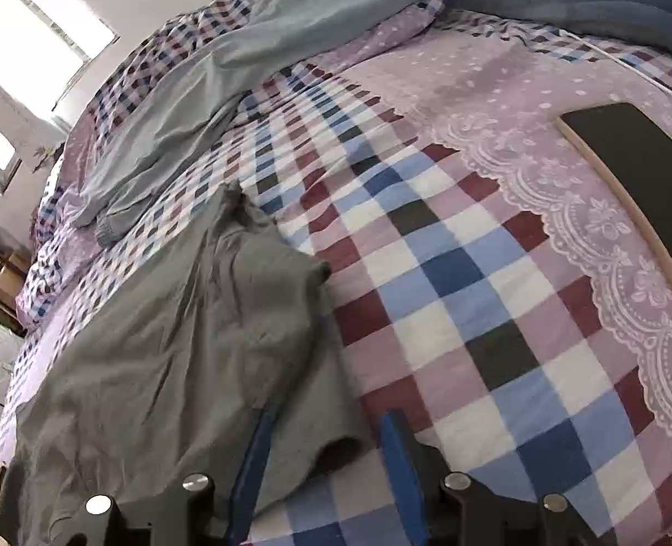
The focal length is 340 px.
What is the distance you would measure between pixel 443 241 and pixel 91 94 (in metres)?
1.508

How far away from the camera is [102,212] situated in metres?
0.634

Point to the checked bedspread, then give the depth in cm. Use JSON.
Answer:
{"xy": [470, 290], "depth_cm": 14.5}

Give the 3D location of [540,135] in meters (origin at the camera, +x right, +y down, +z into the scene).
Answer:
(0.133, -0.097, 0.182)

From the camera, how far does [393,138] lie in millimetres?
276

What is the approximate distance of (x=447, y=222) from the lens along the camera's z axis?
0.177 meters

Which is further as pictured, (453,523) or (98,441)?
(98,441)

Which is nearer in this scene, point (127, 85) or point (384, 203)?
point (384, 203)

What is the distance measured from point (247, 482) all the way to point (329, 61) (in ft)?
2.188

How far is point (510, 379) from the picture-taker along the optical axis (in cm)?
11.4

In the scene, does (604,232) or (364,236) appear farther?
(364,236)

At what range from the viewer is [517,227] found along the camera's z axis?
154 millimetres

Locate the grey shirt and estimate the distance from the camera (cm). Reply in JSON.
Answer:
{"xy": [179, 345], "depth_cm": 19.5}

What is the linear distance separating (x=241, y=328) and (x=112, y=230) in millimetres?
582

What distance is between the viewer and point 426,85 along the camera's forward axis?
0.334 metres

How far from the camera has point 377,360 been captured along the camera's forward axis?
145 millimetres

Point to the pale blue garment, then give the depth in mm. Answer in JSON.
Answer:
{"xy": [201, 92], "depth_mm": 631}

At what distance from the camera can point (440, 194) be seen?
0.637ft

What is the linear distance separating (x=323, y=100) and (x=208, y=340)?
0.392 m

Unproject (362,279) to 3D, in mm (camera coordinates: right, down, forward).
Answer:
(14, 3, 178)
